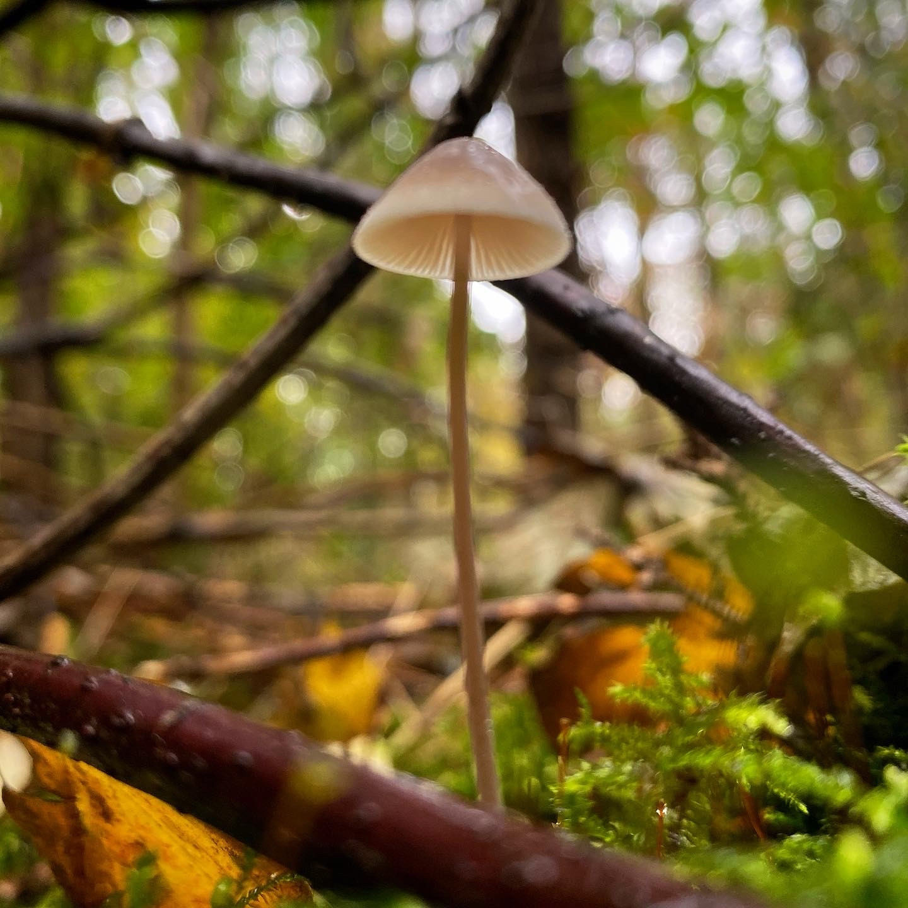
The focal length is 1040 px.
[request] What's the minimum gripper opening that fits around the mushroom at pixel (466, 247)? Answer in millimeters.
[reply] 21 mm
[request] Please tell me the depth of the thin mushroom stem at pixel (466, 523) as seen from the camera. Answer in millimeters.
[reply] 110 mm
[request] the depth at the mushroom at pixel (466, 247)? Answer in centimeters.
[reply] 11.7 cm
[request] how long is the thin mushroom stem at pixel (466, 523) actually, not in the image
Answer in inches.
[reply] 2.4 in
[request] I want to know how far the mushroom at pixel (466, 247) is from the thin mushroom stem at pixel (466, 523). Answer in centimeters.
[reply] 3.1 cm
